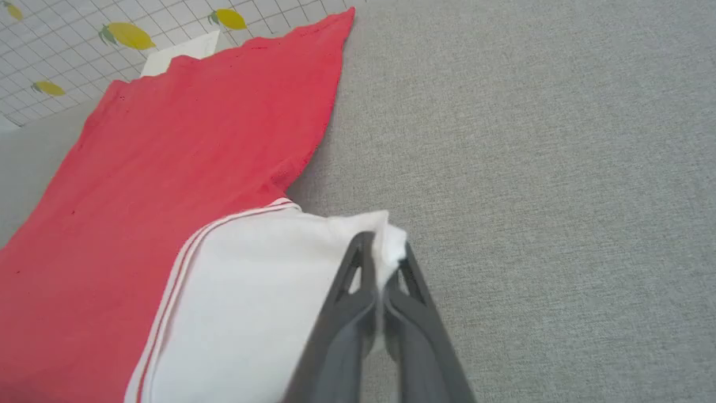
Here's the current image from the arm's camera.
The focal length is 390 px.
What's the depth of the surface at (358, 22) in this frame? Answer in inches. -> Roughly 16.1 inches.
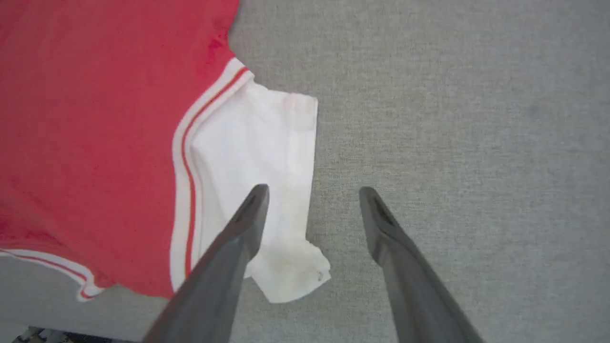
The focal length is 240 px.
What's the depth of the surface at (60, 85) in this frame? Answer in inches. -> Roughly 6.0 inches.
